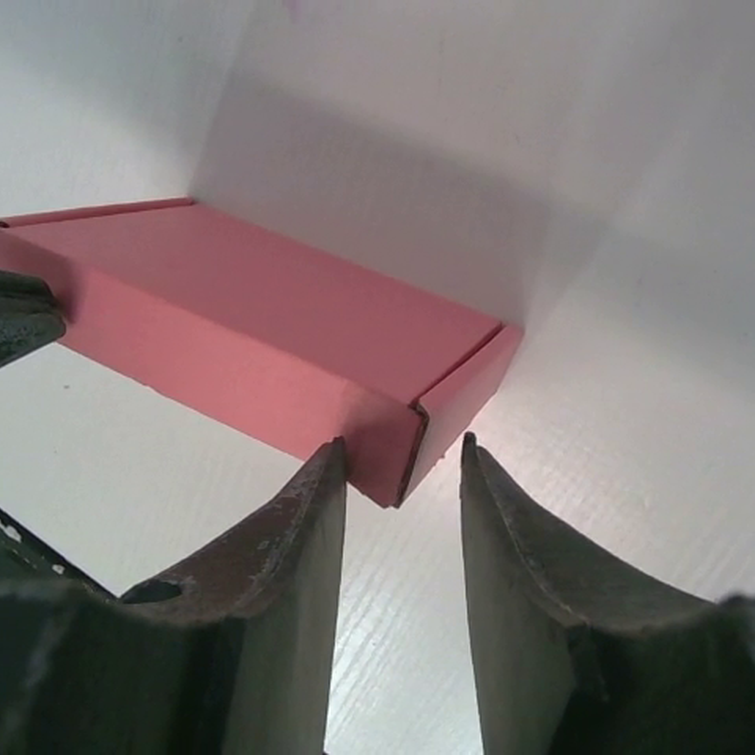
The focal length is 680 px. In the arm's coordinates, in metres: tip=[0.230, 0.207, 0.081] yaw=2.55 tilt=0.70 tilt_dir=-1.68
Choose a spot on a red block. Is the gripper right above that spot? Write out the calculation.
Red block: at (279, 337)
Spot straight below the gripper: (404, 454)
Error right in the picture ≈ -0.032 m
Error up in the picture ≈ 0.023 m
Picture right, in the arm's axes = (cos(yaw), sin(yaw)) = (cos(2.55), sin(2.55)) = (-0.830, 0.558)
Picture up, in the arm's axes = (-sin(yaw), cos(yaw)) = (-0.558, -0.830)
Move = error right · picture right + error up · picture up = -0.032 · (-0.830, 0.558) + 0.023 · (-0.558, -0.830) = (0.014, -0.037) m
Goal = tip + move = (0.230, 0.207) + (0.014, -0.037) = (0.244, 0.170) m
Distance to move = √(0.014² + (-0.037)²) = 0.040 m
Lined up (within 0.02 m)? 0.040 ≥ 0.02, so no
